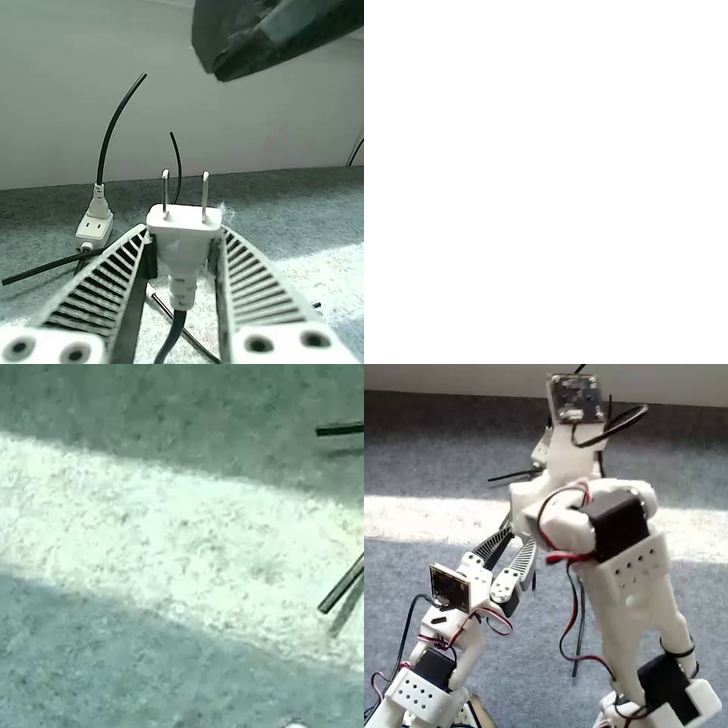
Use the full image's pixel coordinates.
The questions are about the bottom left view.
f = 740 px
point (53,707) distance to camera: 0.355 meters
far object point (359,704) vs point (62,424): Point (62,424)
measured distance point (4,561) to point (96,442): 0.075 meters
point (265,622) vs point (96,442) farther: Point (96,442)
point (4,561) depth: 0.387 meters
